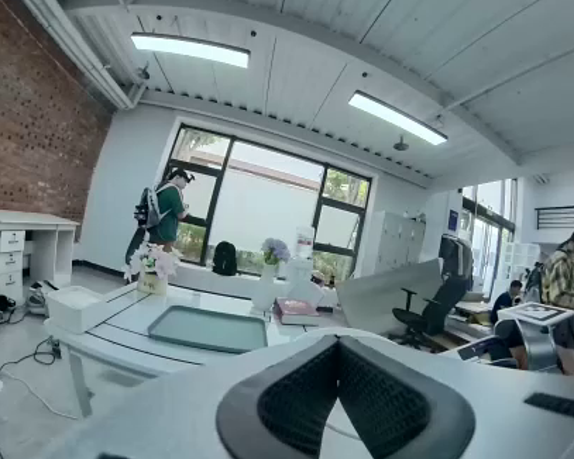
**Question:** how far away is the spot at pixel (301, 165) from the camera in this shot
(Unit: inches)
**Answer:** 146.0

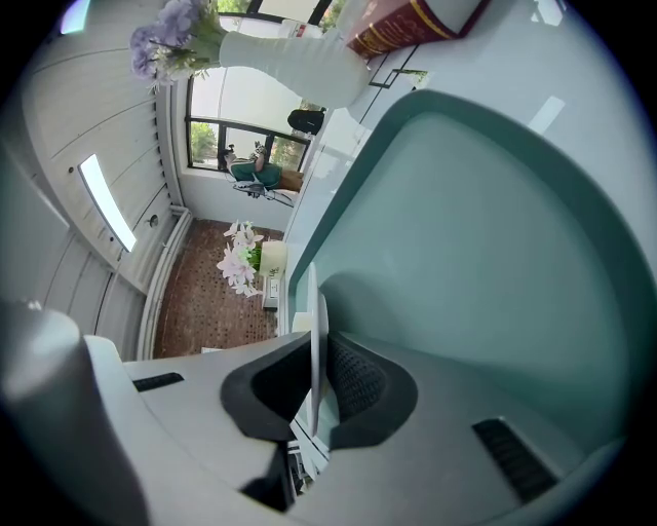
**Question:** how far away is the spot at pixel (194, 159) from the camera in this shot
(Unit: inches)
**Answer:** 84.1

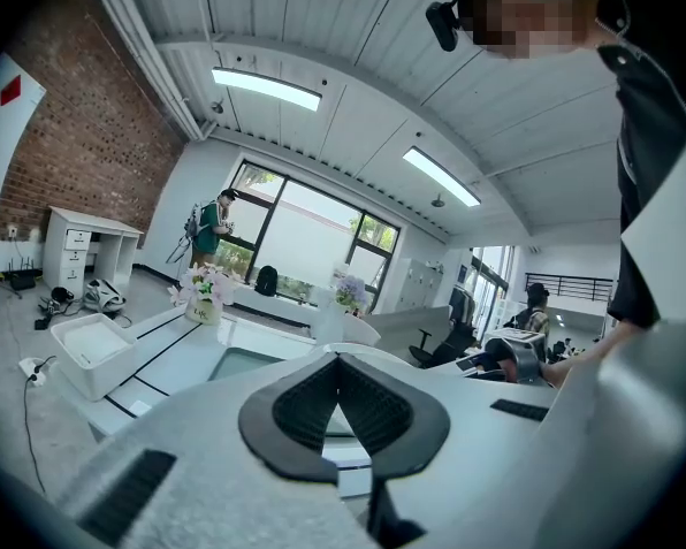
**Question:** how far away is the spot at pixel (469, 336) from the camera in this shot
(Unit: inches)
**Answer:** 87.6

